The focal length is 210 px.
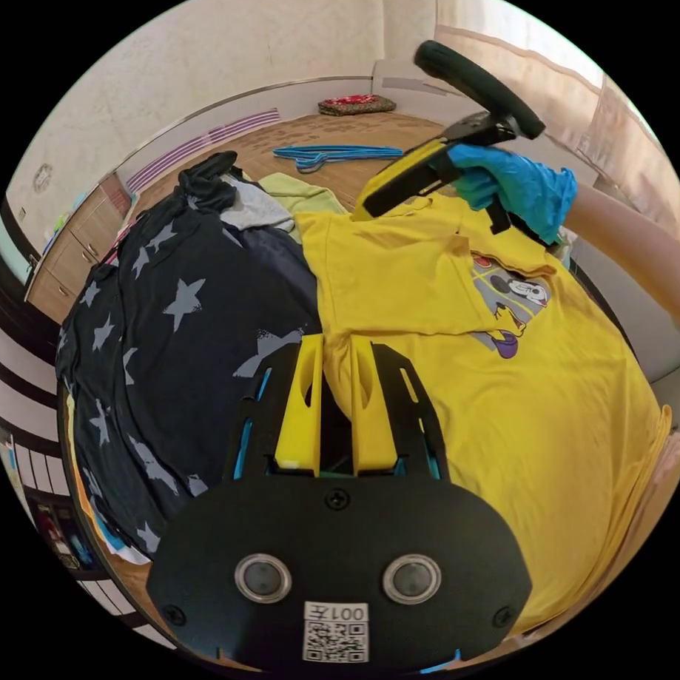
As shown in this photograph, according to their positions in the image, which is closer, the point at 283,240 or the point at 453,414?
the point at 453,414

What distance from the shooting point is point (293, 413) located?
7.6cm

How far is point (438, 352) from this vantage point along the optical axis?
0.639ft

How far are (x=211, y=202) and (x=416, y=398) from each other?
1.444 ft

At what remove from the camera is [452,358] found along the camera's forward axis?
18.9cm

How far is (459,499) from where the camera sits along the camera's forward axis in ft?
0.141

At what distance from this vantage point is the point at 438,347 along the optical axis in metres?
0.198

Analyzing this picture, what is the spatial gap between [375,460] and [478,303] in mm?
238

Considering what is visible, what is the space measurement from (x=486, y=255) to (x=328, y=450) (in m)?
0.356

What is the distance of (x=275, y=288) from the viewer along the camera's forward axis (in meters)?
0.246

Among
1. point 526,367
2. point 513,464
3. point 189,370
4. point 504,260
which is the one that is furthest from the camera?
point 504,260

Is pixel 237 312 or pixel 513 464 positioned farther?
pixel 237 312

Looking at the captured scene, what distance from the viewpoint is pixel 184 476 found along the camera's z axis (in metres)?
0.158

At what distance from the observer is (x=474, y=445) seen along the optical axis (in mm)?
145

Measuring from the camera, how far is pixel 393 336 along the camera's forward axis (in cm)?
21.6

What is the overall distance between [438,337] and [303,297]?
163mm

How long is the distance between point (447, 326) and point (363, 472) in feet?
0.623

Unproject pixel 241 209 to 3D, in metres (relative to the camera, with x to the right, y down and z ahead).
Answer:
(-0.192, -0.251, 0.330)

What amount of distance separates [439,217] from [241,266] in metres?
0.351

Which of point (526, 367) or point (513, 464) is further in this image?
point (526, 367)

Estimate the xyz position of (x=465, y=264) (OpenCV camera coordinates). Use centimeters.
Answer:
(17.5, -10.6, 24.9)

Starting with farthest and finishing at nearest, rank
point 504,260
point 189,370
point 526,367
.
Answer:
point 504,260
point 189,370
point 526,367

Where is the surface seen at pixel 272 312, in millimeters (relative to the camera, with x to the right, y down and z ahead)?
(-76, -31, 227)
